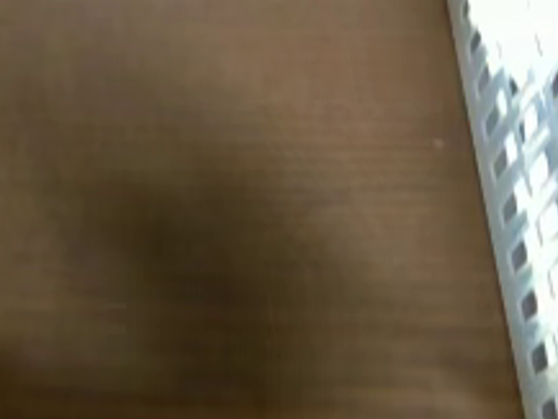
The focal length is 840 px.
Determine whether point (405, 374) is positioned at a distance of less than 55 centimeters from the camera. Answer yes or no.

yes

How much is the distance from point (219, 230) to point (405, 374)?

~6.2 centimeters

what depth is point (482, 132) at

~25.5 centimeters

